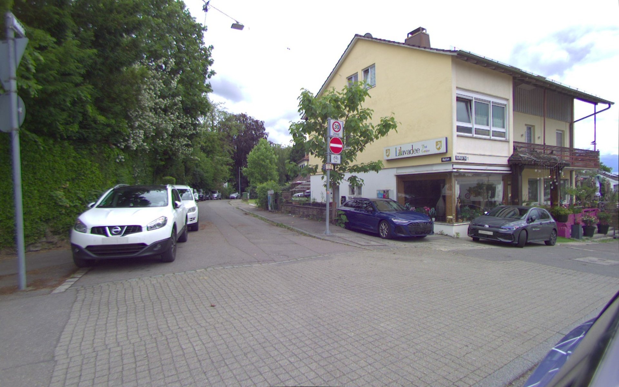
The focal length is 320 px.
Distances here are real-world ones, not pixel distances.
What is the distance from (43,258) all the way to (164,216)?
3002 mm

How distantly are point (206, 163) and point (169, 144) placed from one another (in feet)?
107

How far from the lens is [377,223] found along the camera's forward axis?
472 inches

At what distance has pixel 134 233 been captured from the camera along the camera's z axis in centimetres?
588

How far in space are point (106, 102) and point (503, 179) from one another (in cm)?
1635

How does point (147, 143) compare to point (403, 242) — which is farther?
point (147, 143)

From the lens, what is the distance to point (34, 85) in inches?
208

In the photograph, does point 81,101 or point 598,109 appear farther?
point 598,109

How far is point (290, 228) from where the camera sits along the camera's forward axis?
42.0ft

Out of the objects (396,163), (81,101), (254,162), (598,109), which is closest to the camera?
(81,101)

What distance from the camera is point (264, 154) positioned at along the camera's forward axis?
45005 millimetres

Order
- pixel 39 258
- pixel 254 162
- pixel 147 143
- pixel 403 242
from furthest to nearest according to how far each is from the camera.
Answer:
pixel 254 162, pixel 147 143, pixel 403 242, pixel 39 258

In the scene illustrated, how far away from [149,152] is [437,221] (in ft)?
40.8

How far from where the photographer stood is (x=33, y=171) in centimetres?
735

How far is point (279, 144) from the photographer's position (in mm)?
63153

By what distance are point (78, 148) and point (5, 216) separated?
2.42 m

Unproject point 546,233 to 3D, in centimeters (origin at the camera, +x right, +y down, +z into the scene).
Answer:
(901, 158, 1194)

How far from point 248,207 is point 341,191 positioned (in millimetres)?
8462

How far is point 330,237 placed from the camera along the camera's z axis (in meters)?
10.3

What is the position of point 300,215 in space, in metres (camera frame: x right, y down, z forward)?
(-0.25, 1.31, 17.16)

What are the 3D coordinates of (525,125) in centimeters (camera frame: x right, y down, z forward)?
(1259, -354, 1835)

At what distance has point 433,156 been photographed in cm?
1366
